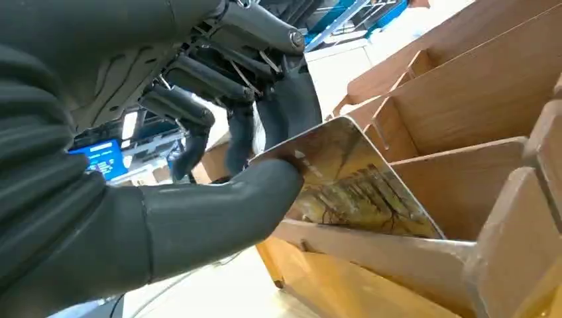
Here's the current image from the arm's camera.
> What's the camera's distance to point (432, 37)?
0.221 m
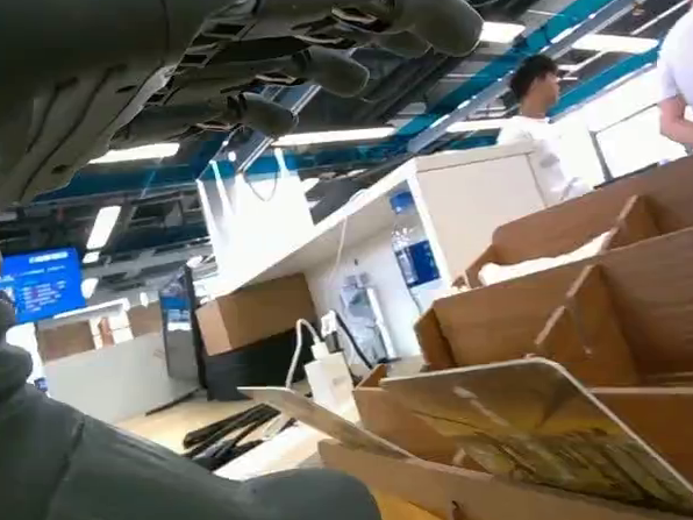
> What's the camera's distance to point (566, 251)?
0.275 m
